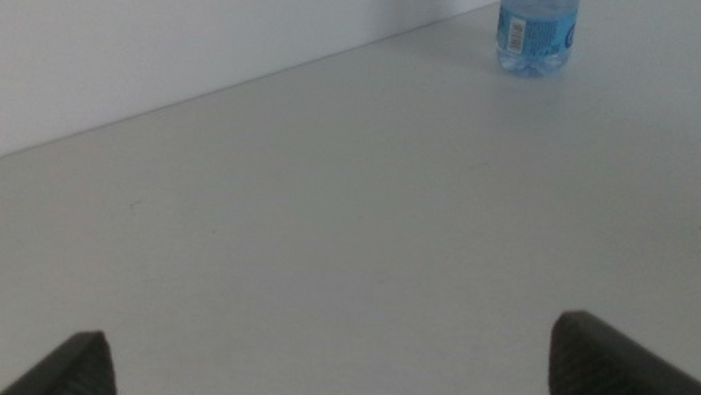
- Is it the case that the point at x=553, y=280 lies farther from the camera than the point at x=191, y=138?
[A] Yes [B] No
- B
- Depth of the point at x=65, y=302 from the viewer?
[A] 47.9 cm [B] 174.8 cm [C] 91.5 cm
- A
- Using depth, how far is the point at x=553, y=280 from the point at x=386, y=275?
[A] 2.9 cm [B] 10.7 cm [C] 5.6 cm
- B
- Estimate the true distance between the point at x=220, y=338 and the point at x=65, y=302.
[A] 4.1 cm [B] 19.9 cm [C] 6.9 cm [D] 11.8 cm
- D
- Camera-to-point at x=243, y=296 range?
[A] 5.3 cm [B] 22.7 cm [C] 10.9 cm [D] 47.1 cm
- D
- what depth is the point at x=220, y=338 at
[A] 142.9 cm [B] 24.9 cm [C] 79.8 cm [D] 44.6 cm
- D
